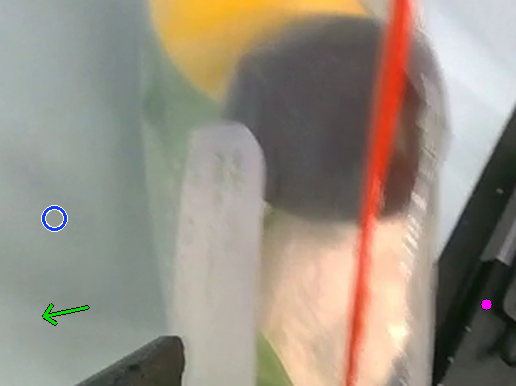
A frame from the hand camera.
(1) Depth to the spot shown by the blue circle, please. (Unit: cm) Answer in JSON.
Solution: {"estimate_cm": 35.2}
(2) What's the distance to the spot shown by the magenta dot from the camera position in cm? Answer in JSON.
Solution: {"estimate_cm": 41.9}
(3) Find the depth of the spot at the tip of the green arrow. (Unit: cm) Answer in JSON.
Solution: {"estimate_cm": 34.3}
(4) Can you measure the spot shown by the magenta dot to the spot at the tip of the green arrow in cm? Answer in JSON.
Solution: {"estimate_cm": 26.9}
